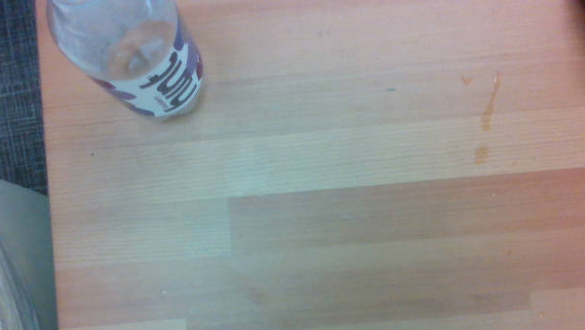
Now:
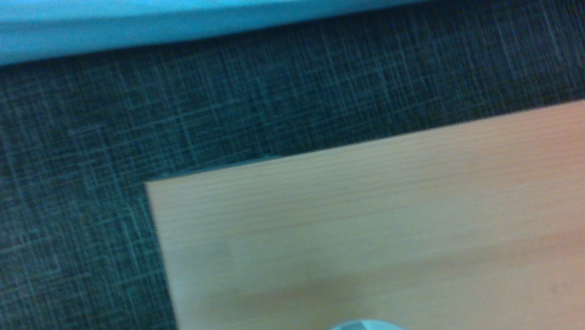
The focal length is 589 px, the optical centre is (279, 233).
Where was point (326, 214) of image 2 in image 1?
out of view
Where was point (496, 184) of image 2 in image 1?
out of view
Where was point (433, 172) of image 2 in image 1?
out of view
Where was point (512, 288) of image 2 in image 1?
[273, 60]
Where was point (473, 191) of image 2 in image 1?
out of view
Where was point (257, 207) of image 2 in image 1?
out of view
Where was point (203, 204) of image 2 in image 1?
out of view
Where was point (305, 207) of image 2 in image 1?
out of view
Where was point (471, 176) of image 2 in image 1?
out of view
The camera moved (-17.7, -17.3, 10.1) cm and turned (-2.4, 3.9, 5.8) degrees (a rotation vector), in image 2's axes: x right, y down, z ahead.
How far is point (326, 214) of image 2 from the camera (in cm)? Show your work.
Match in image 1: out of view, so can't triangulate
Depth by eye ≈ 32.2 cm
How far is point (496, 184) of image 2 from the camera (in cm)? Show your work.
Match in image 1: out of view, so can't triangulate
Depth by eye ≈ 32.7 cm
